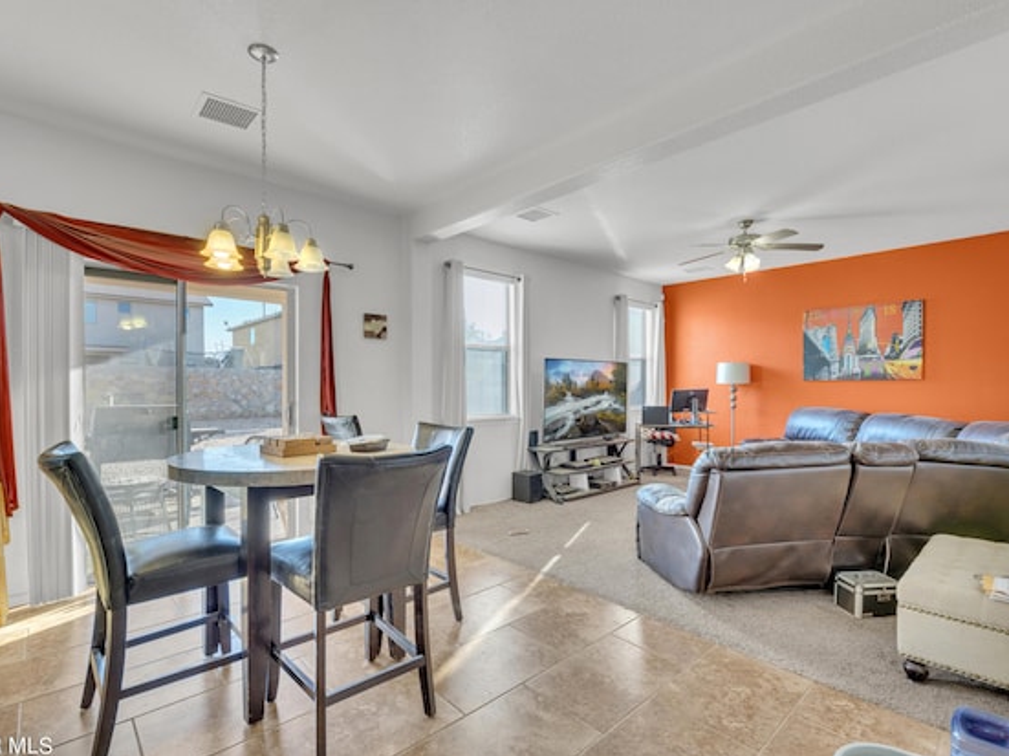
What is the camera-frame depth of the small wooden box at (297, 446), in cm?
224.4
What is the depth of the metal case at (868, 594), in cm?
277.0
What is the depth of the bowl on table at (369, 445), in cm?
231.6
